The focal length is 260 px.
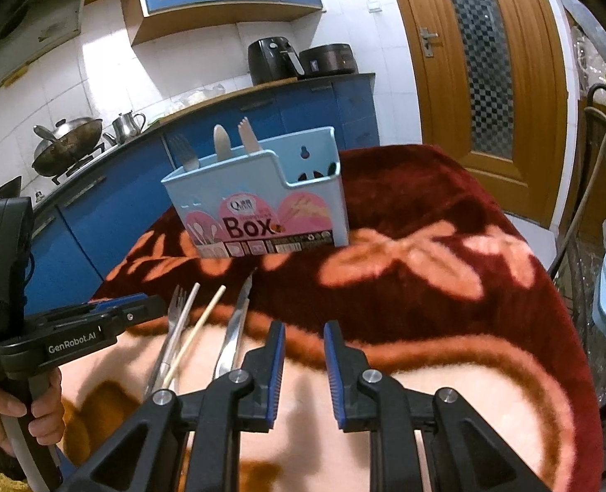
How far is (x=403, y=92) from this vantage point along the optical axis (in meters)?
1.195

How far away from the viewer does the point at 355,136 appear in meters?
1.308

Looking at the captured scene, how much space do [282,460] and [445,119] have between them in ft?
5.053

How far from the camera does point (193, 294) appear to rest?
0.751 feet

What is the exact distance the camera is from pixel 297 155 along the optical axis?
0.874 ft

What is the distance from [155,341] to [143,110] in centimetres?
121.2

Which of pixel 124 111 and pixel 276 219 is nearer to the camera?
pixel 276 219

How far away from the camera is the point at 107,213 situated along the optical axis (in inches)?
22.57

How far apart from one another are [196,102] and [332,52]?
31.51 inches

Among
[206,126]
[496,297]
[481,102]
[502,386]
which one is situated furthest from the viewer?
[481,102]

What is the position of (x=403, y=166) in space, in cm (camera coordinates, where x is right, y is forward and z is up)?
(15.9, 37.1, 12.8)

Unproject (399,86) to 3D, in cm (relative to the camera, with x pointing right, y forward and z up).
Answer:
(55.3, 118.8, 93.8)

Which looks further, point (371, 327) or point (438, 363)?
point (371, 327)

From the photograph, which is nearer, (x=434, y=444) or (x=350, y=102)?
(x=434, y=444)

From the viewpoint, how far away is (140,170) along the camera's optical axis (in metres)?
0.617

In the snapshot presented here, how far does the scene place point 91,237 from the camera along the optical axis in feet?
1.800

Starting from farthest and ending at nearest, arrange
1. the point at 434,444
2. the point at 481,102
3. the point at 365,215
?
the point at 481,102 > the point at 365,215 > the point at 434,444

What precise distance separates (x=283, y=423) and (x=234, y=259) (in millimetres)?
188

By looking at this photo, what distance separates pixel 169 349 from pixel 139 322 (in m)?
0.040

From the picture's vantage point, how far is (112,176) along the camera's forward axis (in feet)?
1.829

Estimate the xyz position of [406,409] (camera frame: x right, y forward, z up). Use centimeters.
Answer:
(3.0, 5.9, -4.7)

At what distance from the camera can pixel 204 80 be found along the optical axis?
3.544 feet

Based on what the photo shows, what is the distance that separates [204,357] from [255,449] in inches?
3.39
